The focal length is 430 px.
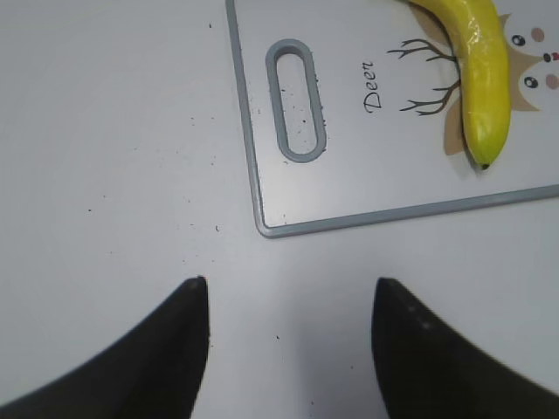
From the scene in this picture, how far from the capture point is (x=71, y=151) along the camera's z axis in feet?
1.241

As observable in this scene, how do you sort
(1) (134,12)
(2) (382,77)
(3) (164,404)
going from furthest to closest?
(1) (134,12) > (2) (382,77) > (3) (164,404)

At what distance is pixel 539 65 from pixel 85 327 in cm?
43.0

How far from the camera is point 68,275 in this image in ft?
1.175

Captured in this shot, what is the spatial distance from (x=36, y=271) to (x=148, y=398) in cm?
34.1

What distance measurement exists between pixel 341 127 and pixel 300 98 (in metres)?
0.045

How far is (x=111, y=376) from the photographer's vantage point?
0.237 feet

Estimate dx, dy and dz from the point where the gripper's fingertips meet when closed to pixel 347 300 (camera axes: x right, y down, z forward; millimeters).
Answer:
(49, 50, 220)

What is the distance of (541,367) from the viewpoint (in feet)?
1.055

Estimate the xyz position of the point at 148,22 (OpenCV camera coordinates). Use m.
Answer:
(-0.122, -0.160, 0.397)

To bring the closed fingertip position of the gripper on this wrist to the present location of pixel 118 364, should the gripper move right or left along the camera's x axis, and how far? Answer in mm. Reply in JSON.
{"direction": "left", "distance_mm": 31}

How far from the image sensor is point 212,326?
34.3 cm

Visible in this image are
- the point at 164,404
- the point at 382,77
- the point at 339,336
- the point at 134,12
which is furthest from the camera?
the point at 134,12

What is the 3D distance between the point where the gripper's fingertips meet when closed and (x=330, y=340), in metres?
0.232

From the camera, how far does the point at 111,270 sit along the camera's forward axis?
0.357 metres

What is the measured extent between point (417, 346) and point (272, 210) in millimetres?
270

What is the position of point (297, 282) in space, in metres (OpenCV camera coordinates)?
(0.012, 0.069, 0.345)

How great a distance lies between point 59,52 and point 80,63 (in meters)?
0.023

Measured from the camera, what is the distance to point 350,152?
0.358m

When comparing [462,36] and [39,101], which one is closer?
[462,36]

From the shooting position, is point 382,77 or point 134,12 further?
point 134,12

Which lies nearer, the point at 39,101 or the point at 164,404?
the point at 164,404

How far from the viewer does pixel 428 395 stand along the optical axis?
8.0 centimetres

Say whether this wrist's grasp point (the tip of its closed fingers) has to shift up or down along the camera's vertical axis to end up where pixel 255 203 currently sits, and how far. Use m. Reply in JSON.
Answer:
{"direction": "up", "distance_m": 0.026}

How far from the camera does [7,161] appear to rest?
38.0 centimetres

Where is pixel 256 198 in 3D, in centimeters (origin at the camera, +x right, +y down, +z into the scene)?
(-2.2, 0.2, 35.6)
